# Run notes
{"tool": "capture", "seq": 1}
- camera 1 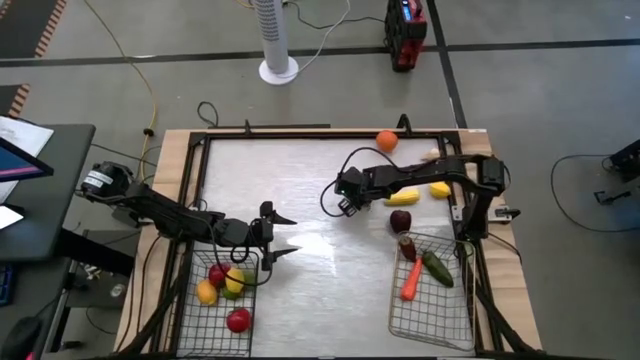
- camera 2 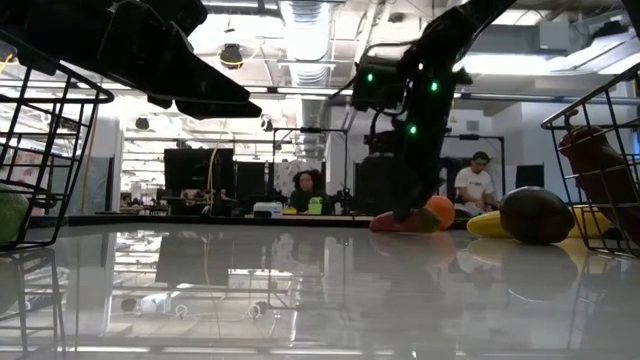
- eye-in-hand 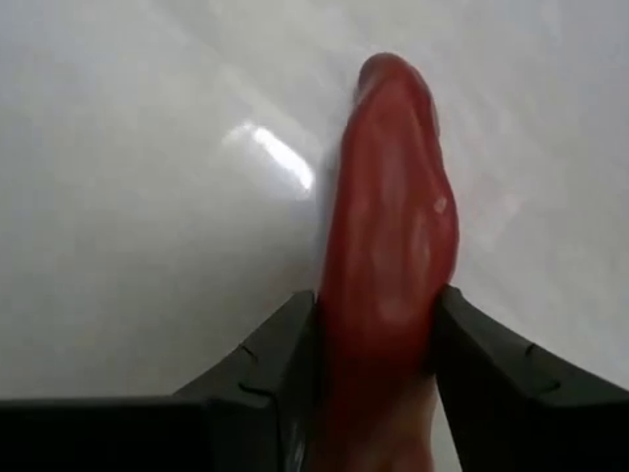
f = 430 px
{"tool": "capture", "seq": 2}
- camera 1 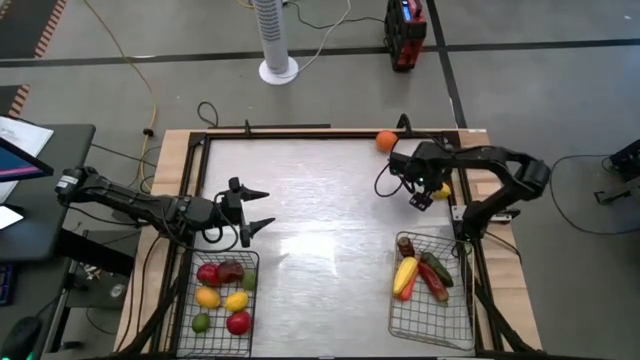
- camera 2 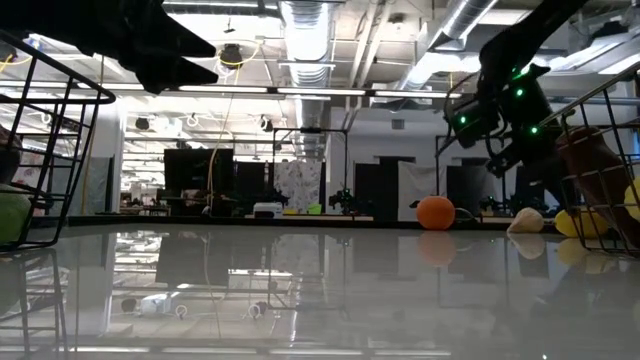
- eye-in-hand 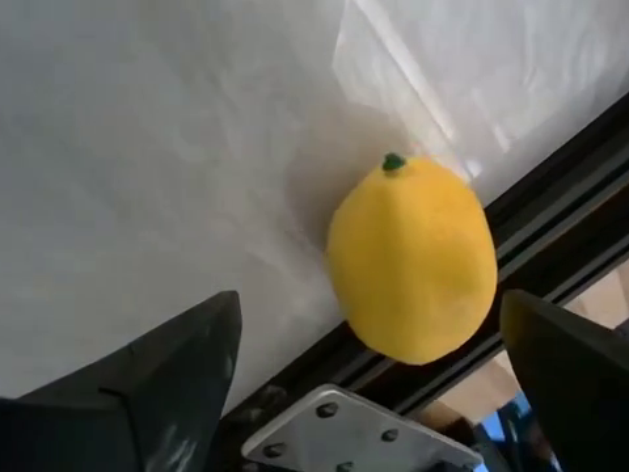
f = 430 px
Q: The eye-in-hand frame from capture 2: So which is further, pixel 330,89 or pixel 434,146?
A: pixel 434,146
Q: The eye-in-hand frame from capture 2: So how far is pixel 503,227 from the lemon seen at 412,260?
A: 69mm
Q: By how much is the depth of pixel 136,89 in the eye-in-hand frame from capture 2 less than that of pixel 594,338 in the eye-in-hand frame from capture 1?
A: 36mm
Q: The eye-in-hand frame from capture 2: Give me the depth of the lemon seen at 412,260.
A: 100mm
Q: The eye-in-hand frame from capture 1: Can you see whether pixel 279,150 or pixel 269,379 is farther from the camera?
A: pixel 279,150
